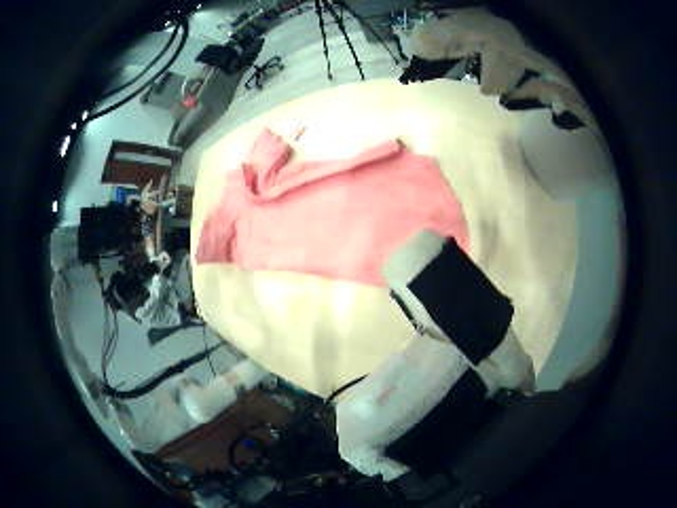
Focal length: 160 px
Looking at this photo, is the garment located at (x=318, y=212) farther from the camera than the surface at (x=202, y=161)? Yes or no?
no
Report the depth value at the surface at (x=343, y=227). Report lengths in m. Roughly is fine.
0.27 m or so.
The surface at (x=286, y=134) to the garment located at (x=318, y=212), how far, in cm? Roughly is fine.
About 23 cm.
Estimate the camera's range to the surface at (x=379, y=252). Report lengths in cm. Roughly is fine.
25 cm or so.
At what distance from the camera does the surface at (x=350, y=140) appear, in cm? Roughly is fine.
Estimated at 26 cm.
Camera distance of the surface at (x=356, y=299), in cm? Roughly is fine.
Somewhere near 27 cm.
